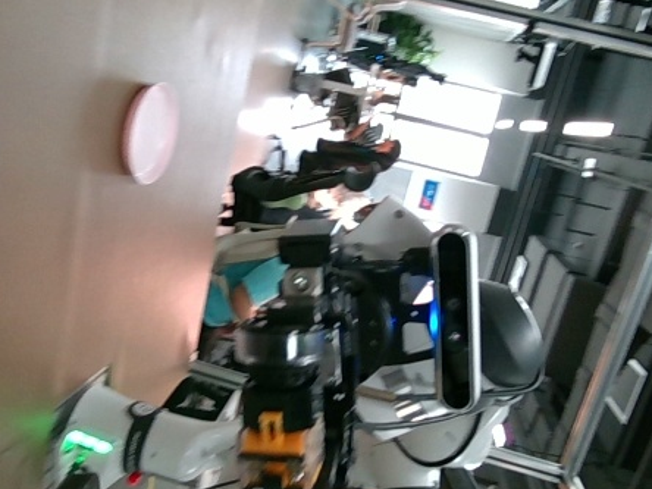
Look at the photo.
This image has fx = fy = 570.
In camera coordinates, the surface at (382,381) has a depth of 15.5 in.
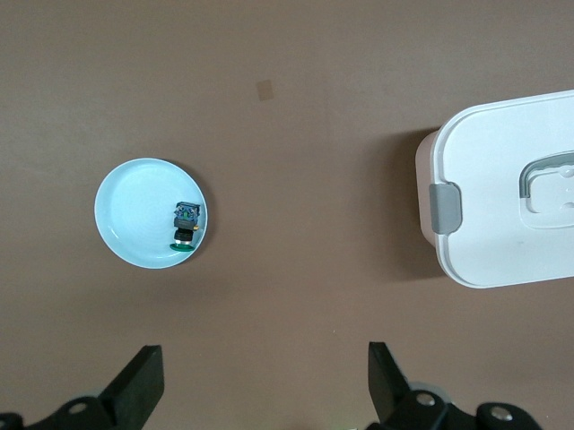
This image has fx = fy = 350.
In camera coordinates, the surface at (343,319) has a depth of 24.7 in.
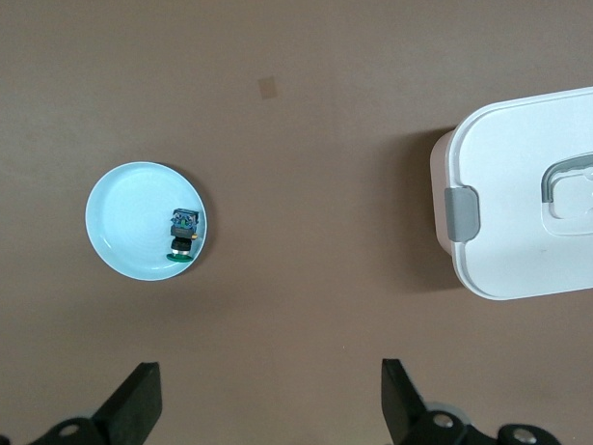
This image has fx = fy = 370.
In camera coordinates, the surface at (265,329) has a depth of 24.6 in.
